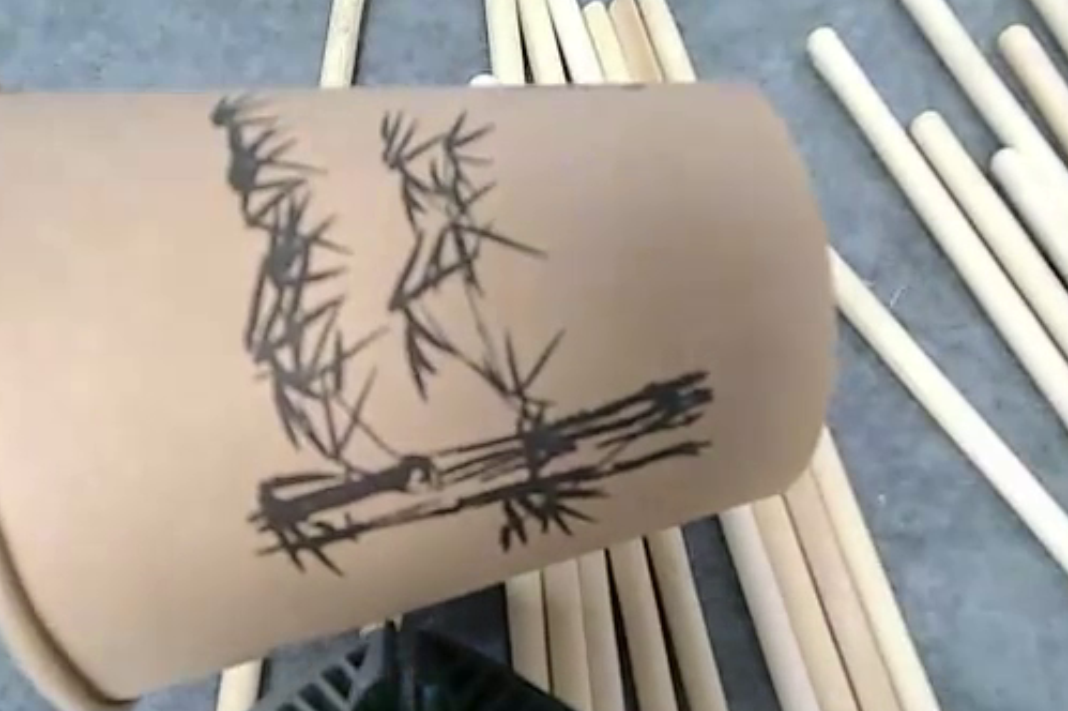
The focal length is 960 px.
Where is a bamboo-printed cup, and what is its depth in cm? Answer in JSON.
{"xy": [373, 367], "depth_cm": 7.6}
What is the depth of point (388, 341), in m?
0.076
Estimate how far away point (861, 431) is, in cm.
16.6
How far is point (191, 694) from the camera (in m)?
0.148
